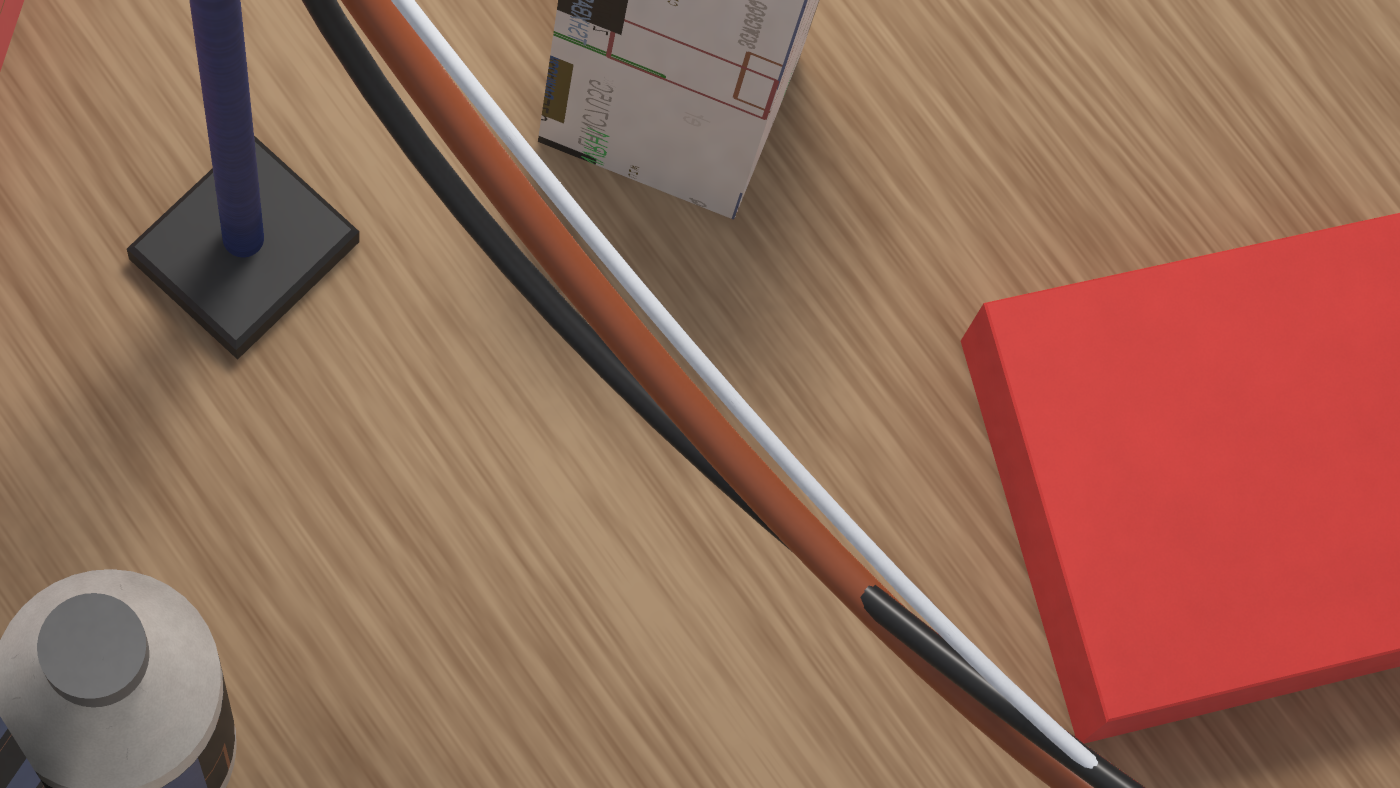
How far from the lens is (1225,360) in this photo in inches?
40.52

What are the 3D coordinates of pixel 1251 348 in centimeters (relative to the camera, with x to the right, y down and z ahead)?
(18.8, -1.5, 103.2)

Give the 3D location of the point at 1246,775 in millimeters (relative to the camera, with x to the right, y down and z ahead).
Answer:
(186, 130, 1034)

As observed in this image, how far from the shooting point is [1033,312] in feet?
3.370

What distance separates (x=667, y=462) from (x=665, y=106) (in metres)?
0.126

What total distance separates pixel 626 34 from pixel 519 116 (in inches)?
4.83

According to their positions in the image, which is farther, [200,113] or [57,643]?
[200,113]

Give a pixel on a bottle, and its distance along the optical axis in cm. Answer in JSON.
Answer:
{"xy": [116, 686], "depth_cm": 84.3}

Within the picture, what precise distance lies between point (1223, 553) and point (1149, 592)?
29 millimetres

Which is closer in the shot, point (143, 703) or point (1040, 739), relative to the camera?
point (1040, 739)

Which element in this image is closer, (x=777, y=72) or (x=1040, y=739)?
(x=1040, y=739)

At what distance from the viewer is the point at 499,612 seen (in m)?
1.023

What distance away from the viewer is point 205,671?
889 mm

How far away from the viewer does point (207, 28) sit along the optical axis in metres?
0.849

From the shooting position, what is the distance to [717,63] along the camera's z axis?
3.134 feet

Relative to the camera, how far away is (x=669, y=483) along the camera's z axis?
1.042m

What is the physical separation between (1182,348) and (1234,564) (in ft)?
0.250

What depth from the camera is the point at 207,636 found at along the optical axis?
2.941 ft
